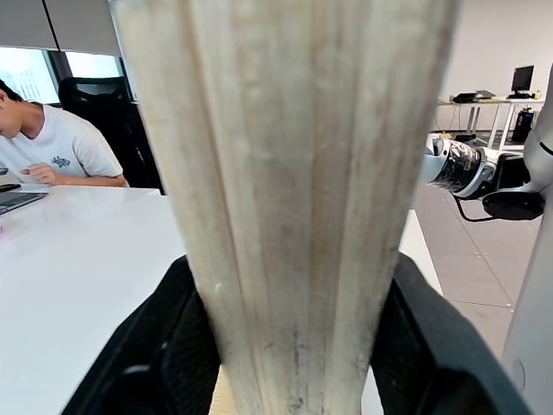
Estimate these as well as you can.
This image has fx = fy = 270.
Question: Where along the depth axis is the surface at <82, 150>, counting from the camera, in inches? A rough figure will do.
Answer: 43 inches

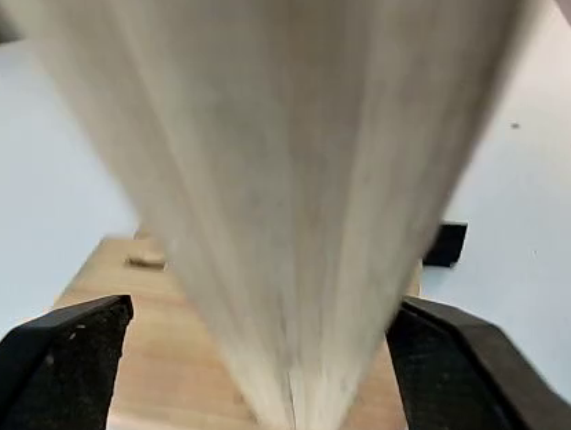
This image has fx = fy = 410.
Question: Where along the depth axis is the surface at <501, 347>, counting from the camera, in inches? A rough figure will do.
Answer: 3 inches

